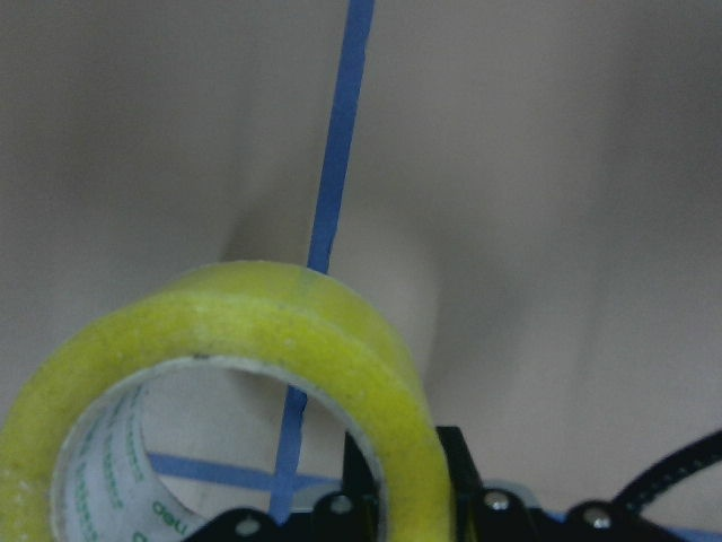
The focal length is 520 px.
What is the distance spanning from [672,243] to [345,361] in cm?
17.3

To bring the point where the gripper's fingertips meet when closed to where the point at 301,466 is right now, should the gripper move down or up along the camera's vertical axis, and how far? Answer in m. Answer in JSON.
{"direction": "down", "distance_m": 0.029}

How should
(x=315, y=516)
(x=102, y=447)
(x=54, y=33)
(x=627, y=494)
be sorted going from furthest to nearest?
(x=627, y=494) → (x=54, y=33) → (x=102, y=447) → (x=315, y=516)

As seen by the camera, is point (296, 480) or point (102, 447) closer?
point (102, 447)

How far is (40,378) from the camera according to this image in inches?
4.66

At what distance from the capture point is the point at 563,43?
0.21 metres

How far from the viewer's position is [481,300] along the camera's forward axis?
0.22m

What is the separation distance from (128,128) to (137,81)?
1.9 cm

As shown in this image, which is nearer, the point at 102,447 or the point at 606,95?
the point at 102,447

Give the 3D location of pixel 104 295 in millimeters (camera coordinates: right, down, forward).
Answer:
(-109, 9, 222)

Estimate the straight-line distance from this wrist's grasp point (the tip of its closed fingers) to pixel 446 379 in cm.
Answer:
7.3

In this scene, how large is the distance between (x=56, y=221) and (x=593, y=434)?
0.815ft

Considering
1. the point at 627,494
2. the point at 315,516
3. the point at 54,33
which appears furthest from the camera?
the point at 627,494

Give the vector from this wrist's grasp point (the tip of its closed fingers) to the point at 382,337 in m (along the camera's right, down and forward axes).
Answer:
(-0.004, -0.033, 0.039)

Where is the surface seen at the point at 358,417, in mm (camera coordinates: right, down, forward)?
(-1, 33, 119)

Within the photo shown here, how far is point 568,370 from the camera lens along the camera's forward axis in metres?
0.23

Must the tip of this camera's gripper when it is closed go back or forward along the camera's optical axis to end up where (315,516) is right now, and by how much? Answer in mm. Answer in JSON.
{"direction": "back", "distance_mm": 50}

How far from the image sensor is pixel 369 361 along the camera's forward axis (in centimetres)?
11.7

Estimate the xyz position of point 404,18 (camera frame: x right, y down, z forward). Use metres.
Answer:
(0.017, -0.100, 0.205)

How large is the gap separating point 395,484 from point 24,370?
0.616 feet

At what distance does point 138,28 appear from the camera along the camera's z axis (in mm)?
206

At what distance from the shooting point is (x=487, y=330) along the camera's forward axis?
0.23 meters

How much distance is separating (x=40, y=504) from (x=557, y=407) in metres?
0.20

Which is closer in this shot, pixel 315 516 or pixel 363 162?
pixel 315 516

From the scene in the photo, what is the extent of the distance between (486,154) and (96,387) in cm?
16.4

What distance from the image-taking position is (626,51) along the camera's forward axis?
20.8 centimetres

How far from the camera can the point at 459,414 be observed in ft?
0.76
